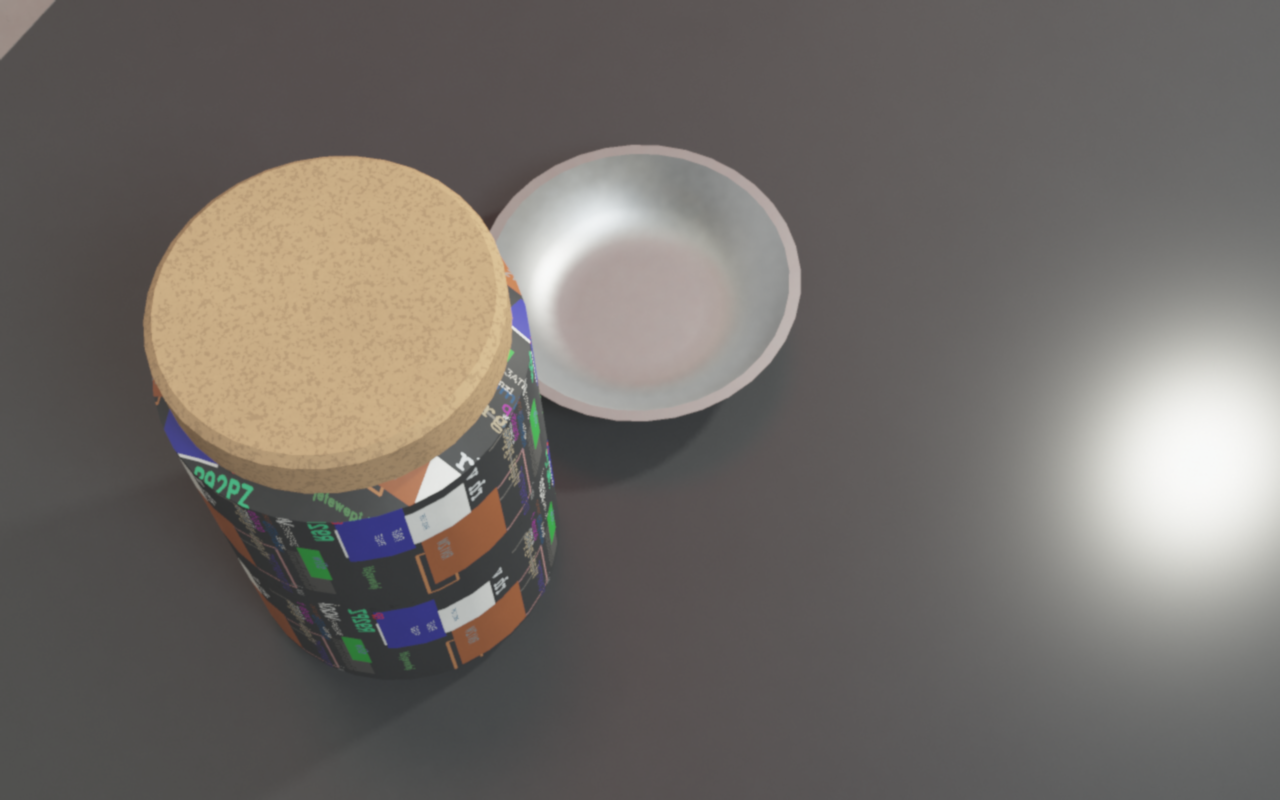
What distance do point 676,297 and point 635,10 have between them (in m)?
0.11

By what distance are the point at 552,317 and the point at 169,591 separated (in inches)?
4.91

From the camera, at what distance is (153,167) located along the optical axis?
51.4cm

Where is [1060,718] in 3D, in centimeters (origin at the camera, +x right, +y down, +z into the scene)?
(10.3, 7.8, 43.0)

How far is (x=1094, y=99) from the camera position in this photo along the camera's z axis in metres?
0.52

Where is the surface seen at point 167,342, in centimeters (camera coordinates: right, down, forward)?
(-9.3, -1.1, 34.5)

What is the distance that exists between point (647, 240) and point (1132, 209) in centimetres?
13.9

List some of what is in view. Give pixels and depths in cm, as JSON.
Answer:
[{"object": "bowl", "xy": [648, 280], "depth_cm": 48.7}]

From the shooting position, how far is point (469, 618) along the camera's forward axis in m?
0.41

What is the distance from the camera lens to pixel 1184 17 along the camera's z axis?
53.1cm

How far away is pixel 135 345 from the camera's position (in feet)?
1.59

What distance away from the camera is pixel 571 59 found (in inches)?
20.83

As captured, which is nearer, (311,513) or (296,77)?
(311,513)

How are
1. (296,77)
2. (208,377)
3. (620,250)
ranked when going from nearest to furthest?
(208,377), (620,250), (296,77)

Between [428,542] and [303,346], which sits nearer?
[303,346]

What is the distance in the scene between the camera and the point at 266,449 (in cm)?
33.3

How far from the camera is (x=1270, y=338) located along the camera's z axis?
18.83 inches
